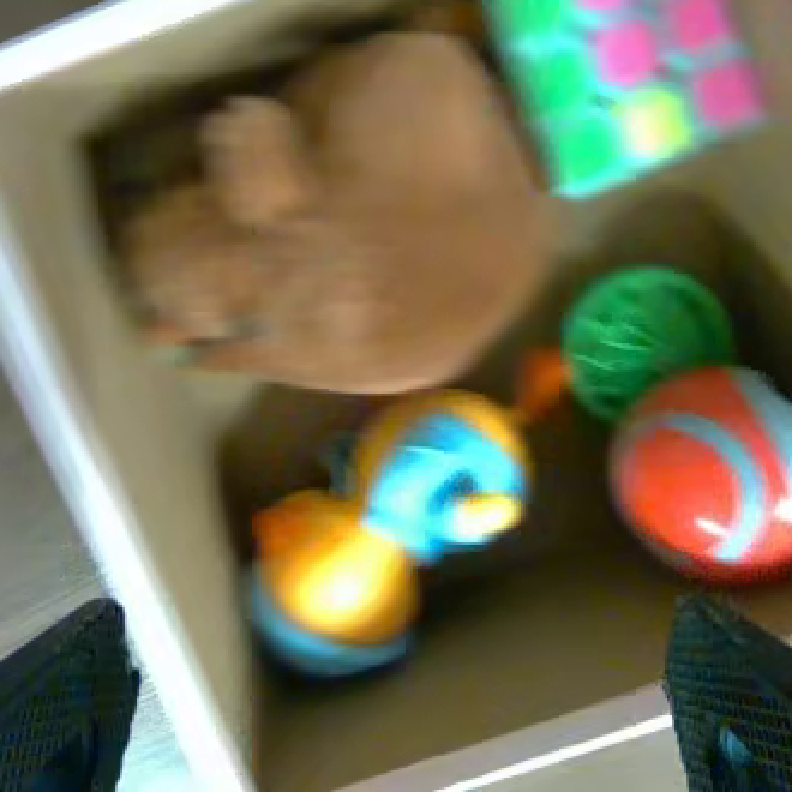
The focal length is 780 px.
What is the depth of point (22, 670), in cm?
7.4
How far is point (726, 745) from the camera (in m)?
0.082
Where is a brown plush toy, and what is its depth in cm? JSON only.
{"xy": [339, 265], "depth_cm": 17.6}
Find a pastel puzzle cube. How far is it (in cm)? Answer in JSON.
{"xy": [622, 49], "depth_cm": 19.6}
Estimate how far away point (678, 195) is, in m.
0.257
